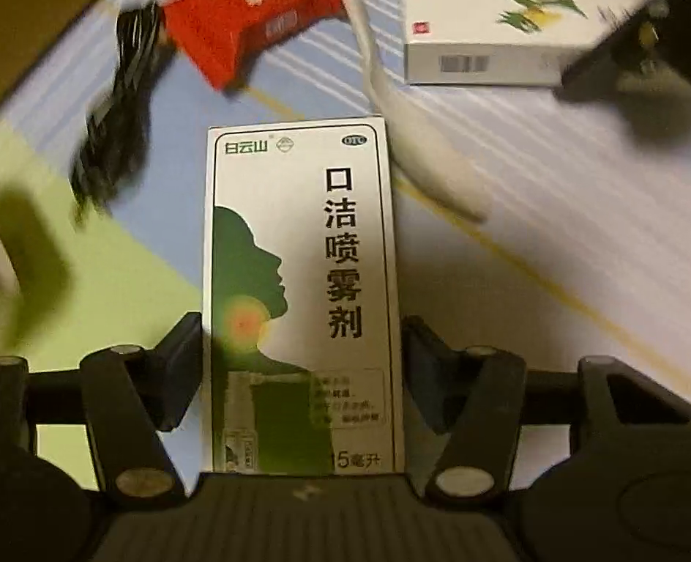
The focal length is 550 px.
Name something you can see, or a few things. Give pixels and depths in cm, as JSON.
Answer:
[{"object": "bird box", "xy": [500, 21], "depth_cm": 16.6}, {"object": "white-and-green spray box", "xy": [304, 256], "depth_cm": 14.7}]

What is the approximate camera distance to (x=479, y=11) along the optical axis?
0.551 feet

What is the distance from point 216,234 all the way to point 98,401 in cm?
7.5

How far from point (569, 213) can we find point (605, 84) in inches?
2.22

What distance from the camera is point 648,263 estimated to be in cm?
17.5

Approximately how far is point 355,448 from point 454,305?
0.061 meters

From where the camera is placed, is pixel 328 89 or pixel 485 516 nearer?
pixel 485 516

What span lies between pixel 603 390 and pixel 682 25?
0.354 ft

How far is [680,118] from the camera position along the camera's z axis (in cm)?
18.4

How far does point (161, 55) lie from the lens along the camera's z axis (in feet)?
0.617

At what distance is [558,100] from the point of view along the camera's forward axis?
185 mm

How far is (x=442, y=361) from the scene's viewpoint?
0.116 meters

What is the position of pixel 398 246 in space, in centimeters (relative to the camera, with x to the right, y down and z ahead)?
(1.7, -1.1, 17.8)

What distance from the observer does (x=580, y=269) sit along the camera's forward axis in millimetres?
175

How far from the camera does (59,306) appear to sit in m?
0.175

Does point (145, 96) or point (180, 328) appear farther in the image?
point (145, 96)

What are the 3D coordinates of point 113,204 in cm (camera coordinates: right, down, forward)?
(-8.2, -2.6, 18.2)

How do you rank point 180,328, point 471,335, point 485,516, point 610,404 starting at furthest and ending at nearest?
1. point 471,335
2. point 180,328
3. point 610,404
4. point 485,516
